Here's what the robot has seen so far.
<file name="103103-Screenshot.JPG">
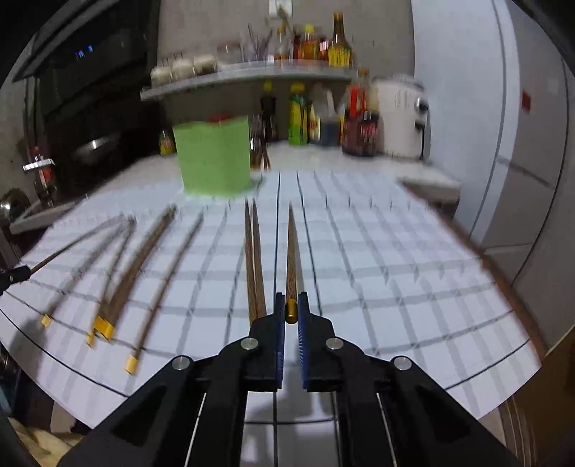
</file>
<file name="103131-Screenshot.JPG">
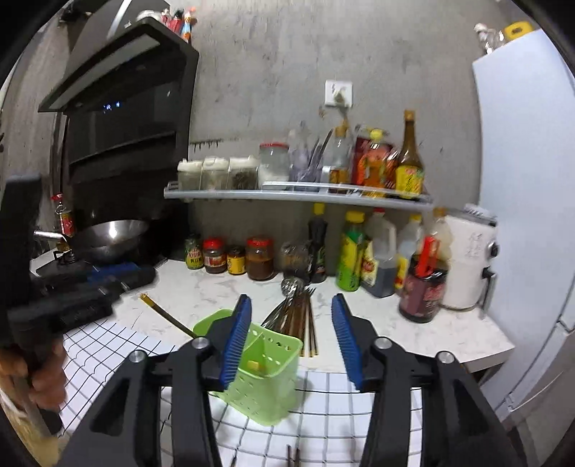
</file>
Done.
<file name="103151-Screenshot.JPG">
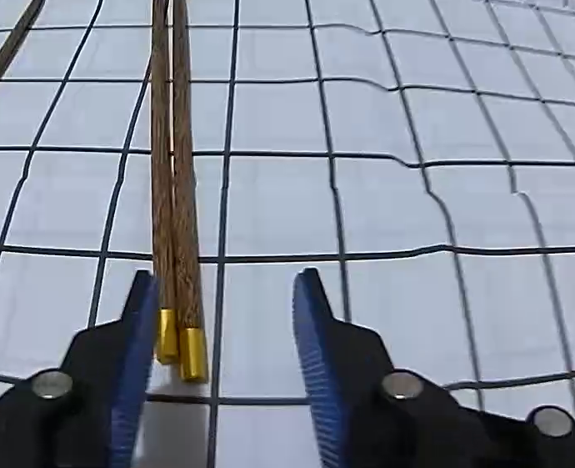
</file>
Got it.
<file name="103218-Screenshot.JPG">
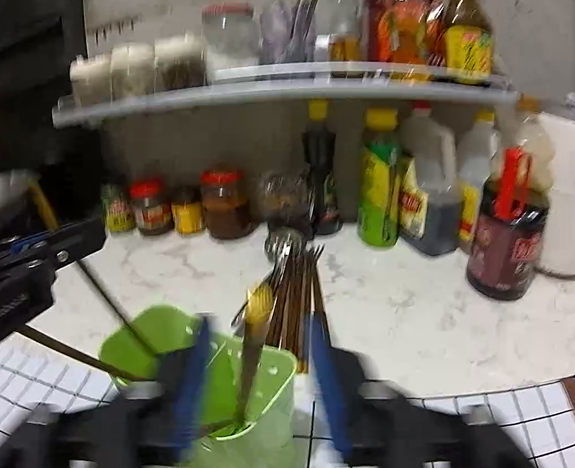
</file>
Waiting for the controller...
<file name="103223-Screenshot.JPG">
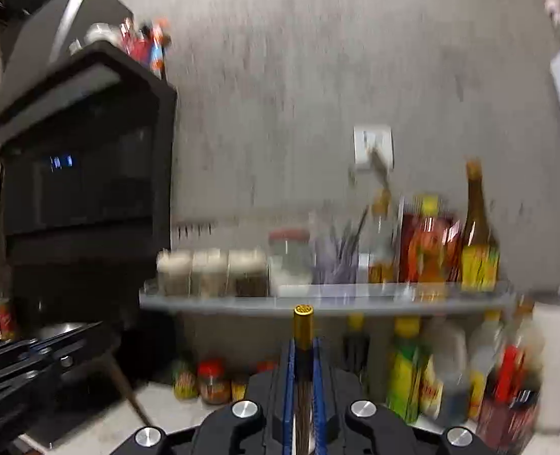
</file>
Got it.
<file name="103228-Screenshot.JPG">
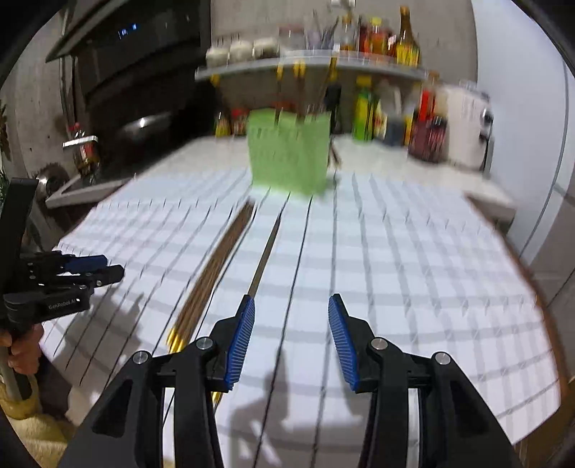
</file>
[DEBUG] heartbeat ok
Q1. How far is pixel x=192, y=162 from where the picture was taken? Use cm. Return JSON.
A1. {"answer_cm": 58.5}

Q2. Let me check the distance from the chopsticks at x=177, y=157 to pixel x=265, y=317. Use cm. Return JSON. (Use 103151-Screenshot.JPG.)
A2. {"answer_cm": 7.3}

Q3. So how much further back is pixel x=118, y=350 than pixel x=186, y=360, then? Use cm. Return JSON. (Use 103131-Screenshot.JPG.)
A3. {"answer_cm": 26.5}

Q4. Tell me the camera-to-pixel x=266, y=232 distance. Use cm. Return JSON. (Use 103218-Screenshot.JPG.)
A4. {"answer_cm": 69.1}

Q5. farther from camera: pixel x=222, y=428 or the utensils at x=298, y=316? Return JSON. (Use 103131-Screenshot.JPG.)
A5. {"answer": "utensils at x=298, y=316"}

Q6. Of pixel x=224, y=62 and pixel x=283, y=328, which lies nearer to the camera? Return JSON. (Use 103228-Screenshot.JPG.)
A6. {"answer": "pixel x=283, y=328"}

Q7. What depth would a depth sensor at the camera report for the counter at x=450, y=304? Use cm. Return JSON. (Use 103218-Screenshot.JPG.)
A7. {"answer_cm": 46.8}

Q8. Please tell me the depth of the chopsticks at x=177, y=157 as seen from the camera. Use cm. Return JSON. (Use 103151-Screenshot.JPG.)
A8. {"answer_cm": 19.1}

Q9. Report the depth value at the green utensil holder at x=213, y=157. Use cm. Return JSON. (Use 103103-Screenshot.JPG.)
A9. {"answer_cm": 34.7}

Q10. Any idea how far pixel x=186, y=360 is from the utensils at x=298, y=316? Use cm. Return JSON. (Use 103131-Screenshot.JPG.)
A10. {"answer_cm": 48.3}

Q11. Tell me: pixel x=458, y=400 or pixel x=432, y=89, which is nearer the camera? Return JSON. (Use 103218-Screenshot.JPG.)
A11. {"answer": "pixel x=458, y=400"}

